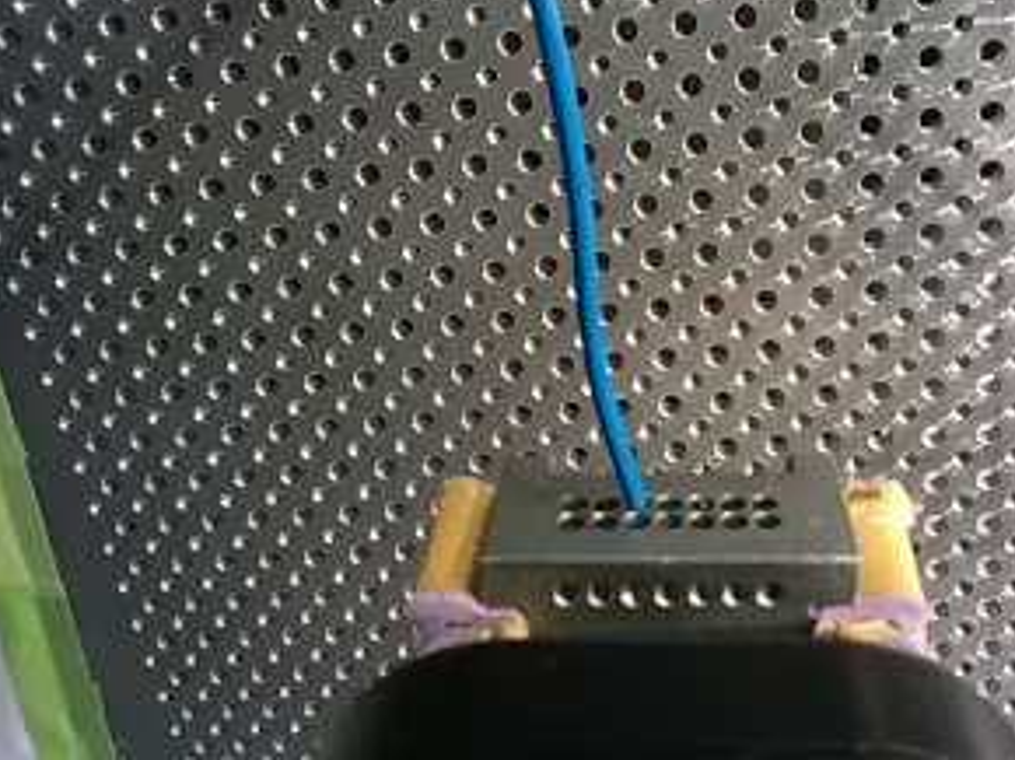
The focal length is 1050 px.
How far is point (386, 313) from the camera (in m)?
0.403
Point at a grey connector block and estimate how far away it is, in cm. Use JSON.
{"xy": [740, 558], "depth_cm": 11.3}
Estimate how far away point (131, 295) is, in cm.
41.0
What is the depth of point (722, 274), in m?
0.386
